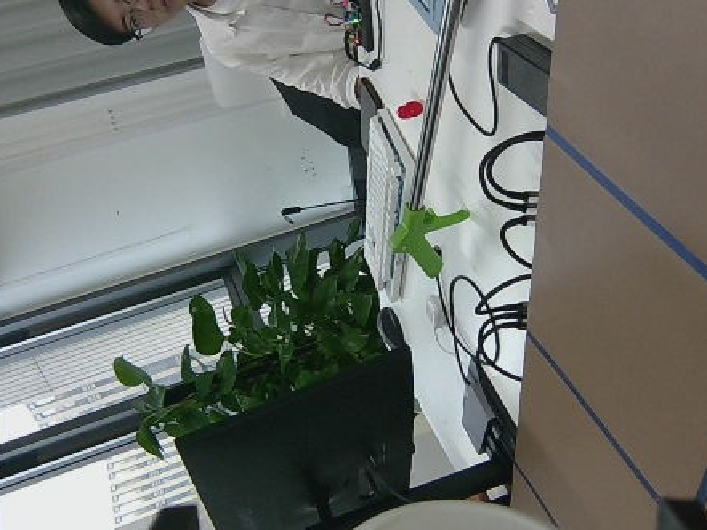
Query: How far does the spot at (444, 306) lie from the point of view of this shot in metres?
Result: 1.214
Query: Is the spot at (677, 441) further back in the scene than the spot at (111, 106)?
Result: No.
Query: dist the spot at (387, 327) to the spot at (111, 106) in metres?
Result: 2.387
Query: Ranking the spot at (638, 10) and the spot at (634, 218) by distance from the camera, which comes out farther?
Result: spot at (634, 218)
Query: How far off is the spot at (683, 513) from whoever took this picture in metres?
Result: 0.136
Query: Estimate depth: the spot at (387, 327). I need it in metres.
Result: 1.571
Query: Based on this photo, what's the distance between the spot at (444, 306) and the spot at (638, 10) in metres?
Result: 0.807
